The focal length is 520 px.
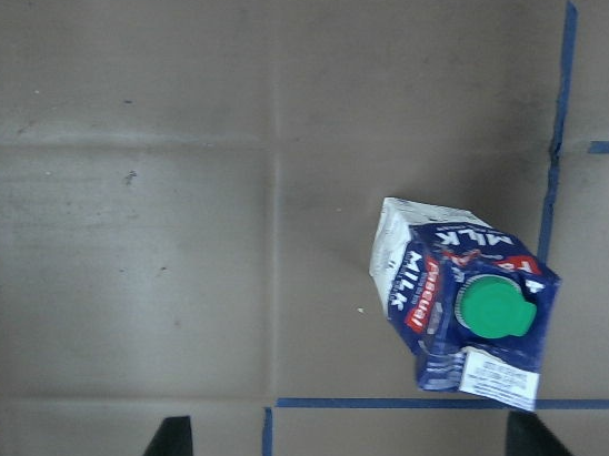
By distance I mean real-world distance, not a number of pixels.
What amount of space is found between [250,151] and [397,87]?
132 mm

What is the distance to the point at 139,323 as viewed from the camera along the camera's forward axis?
463 mm

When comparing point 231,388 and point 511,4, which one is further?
point 231,388

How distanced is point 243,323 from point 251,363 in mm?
39

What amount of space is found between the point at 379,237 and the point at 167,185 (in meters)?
0.184

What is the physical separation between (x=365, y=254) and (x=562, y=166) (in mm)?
183

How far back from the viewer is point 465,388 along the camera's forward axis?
277 mm

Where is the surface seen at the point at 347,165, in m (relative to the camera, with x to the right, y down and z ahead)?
(0.036, -0.052, 0.437)

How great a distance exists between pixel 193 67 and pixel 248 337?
0.237m

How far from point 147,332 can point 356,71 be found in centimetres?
29.1

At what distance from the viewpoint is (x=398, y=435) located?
0.486 meters

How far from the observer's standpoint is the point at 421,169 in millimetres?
438

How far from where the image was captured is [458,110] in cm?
42.9

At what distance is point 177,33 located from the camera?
0.417 m

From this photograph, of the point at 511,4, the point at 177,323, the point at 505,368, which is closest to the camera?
the point at 505,368

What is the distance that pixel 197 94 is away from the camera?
425 mm

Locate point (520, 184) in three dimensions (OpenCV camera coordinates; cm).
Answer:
(18.4, -3.7, 44.1)

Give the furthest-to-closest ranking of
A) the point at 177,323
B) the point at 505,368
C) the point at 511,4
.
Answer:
the point at 177,323 → the point at 511,4 → the point at 505,368

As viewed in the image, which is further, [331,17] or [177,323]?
[177,323]

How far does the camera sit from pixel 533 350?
0.870 feet

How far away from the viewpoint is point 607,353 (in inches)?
18.54

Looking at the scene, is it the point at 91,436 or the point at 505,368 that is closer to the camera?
the point at 505,368

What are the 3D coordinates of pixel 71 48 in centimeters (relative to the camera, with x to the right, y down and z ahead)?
(-18.7, -14.4, 41.9)
